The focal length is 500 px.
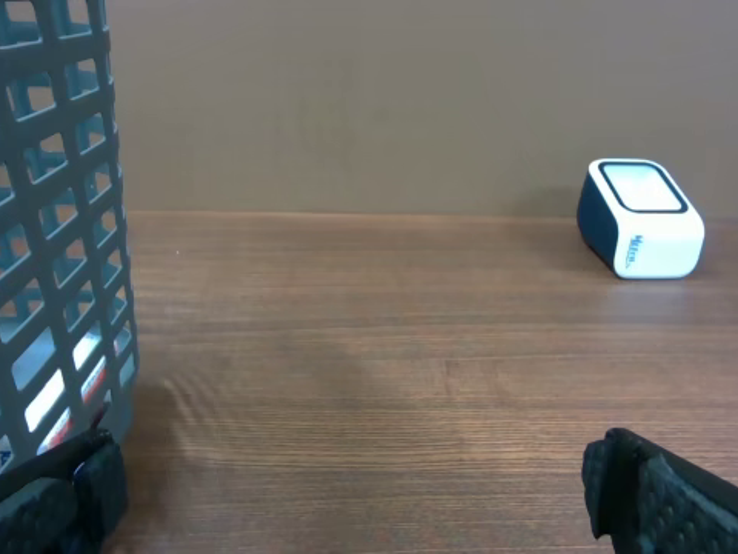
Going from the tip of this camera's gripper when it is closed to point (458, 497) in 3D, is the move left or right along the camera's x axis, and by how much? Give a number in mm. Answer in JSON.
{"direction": "right", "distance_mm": 53}

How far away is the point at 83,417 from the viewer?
9.87 inches

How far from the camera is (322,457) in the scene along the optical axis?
0.996 ft

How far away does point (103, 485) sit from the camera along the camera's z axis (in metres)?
0.089

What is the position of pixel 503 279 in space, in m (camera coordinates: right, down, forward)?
(0.133, 0.002, 0.496)

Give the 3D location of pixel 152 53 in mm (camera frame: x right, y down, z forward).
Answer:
(-232, -240, 529)

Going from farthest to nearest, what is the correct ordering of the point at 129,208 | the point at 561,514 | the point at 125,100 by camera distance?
the point at 129,208
the point at 125,100
the point at 561,514

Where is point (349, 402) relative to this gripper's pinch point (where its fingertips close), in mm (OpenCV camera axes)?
(-11, 52, 249)

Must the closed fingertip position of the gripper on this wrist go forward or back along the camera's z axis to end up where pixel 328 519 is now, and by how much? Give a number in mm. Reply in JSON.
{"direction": "forward", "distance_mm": 174}

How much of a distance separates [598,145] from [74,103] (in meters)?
0.562

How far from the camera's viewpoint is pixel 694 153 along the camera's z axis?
60.5 cm

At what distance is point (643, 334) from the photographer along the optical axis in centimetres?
42.5

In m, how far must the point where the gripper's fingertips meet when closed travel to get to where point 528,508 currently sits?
0.227

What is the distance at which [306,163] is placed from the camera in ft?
1.957

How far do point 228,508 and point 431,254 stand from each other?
13.27 inches

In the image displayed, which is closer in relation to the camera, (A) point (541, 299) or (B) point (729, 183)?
(A) point (541, 299)

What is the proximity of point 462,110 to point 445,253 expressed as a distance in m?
0.170

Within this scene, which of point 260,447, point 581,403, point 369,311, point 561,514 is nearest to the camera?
point 561,514

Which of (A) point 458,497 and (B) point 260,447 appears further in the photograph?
(B) point 260,447

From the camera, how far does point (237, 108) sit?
1.845 feet

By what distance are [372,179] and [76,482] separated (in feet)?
1.814

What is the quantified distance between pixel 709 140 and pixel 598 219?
0.674 feet

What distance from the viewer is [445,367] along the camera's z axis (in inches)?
14.97

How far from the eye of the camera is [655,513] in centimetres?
7.9

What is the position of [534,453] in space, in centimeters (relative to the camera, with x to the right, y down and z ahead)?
(10.3, 11.0, 31.2)

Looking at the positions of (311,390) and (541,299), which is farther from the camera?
(541,299)

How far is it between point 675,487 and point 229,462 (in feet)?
0.889
